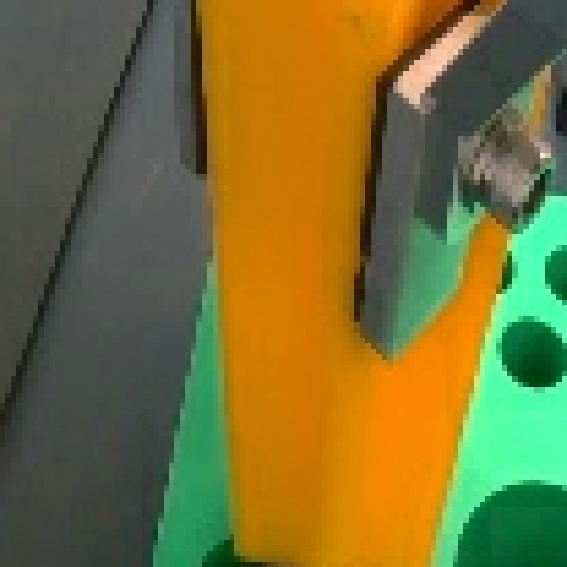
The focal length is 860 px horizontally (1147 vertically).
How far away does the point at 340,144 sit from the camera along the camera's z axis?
140mm

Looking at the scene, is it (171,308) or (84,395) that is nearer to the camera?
(84,395)

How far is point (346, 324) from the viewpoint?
6.28 inches

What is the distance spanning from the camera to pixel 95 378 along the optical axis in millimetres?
337

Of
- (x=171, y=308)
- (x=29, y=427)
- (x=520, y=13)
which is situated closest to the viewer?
(x=520, y=13)

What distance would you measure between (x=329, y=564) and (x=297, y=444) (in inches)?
1.14

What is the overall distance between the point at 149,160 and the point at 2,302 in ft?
0.311

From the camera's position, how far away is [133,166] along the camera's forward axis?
39.8 centimetres

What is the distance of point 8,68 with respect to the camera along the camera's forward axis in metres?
0.368

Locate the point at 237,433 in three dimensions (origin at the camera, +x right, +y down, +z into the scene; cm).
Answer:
(-1.0, 2.5, 18.6)

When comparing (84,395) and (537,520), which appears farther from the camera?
(84,395)

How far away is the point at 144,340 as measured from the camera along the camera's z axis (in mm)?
346

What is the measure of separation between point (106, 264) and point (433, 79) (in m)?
0.263

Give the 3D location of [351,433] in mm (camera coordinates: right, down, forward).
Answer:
(14, 23, 175)

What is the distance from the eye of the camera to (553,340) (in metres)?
0.284

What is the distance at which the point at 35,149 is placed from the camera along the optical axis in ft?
1.203

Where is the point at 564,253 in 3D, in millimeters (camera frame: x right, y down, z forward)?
(98, -7, 303)

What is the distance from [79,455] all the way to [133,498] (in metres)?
0.026

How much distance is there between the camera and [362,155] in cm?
13.8

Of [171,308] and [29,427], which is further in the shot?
[171,308]

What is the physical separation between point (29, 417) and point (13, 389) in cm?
1.3

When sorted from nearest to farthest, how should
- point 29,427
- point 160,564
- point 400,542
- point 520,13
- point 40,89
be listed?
point 520,13
point 400,542
point 160,564
point 29,427
point 40,89

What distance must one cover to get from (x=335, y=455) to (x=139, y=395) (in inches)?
6.66
